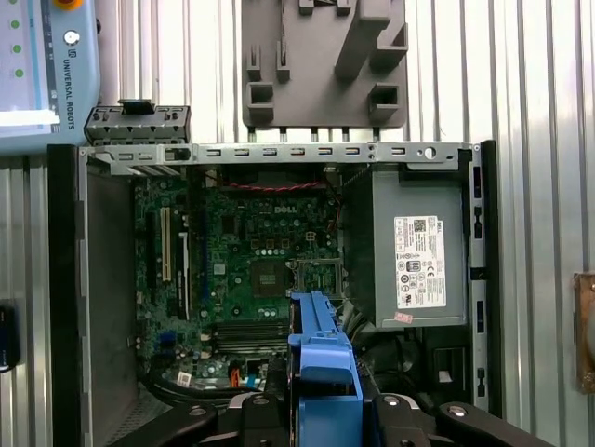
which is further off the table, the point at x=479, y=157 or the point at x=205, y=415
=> It's the point at x=205, y=415.
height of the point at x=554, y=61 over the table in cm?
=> Its height is 0.0 cm.
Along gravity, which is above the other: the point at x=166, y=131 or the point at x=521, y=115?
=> The point at x=166, y=131 is higher.
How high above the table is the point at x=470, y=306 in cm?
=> It's 16.6 cm up.
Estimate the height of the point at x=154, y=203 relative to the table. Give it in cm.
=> It's 1.7 cm up.
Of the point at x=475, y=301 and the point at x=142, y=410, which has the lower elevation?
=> It's the point at x=142, y=410.
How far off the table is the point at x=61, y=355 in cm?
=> Its height is 17.2 cm.
